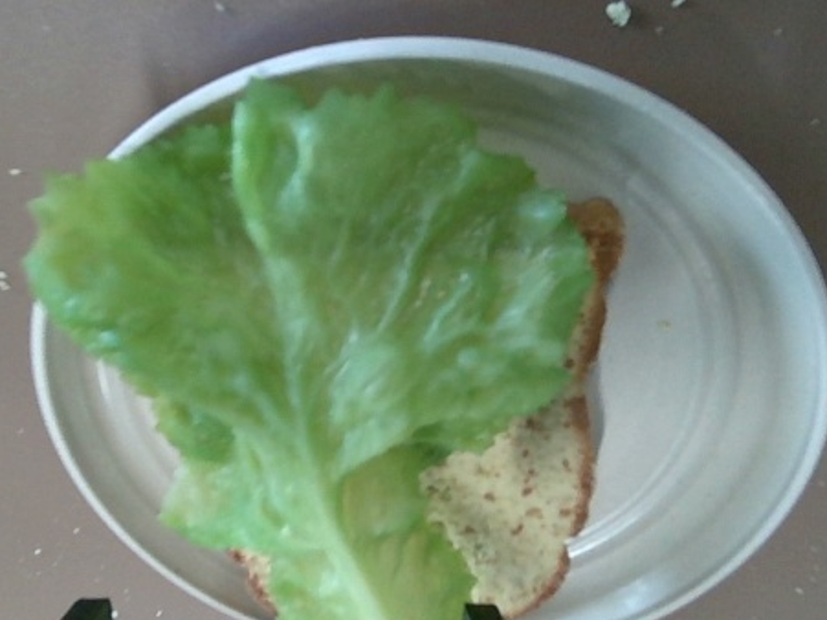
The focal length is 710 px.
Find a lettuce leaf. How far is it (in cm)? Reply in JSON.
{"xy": [336, 349], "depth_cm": 13.8}
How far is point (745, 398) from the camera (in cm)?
17.8
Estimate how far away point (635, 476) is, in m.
0.210
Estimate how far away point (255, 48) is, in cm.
15.8
